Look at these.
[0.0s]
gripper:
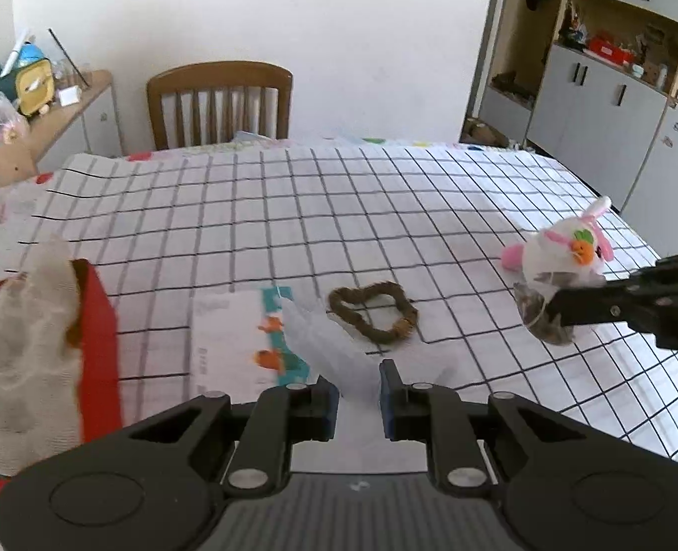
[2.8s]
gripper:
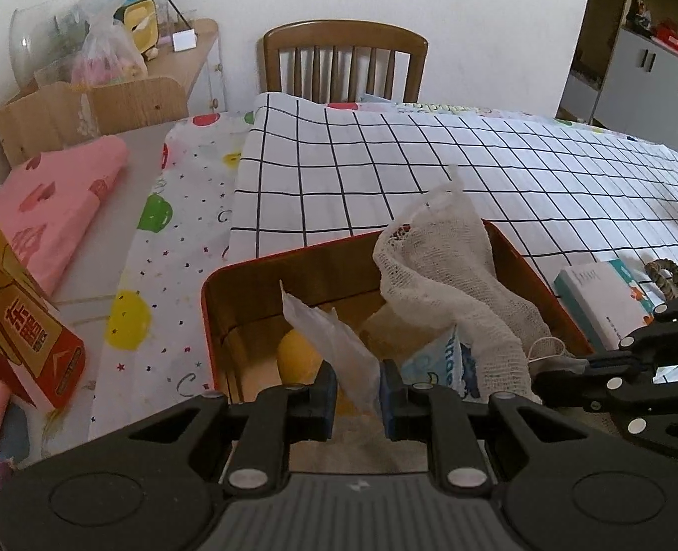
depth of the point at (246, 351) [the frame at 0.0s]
0.255 m, roughly.
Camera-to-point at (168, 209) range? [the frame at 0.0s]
I'd say 0.412 m.
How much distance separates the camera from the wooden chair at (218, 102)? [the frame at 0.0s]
The depth is 1.032 m.
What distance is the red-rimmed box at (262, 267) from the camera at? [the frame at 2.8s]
Approximately 0.199 m.
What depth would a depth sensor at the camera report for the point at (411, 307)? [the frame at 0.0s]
0.316 m or so.
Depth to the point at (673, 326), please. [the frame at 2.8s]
It's roughly 0.110 m from the lens.
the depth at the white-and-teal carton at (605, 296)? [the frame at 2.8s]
0.237 m.
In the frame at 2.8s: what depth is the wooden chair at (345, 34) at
Its depth is about 0.863 m.
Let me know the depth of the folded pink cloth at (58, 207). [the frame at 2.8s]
It's roughly 0.297 m from the lens.
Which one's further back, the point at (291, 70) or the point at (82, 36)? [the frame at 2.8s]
The point at (291, 70), it's more distant.
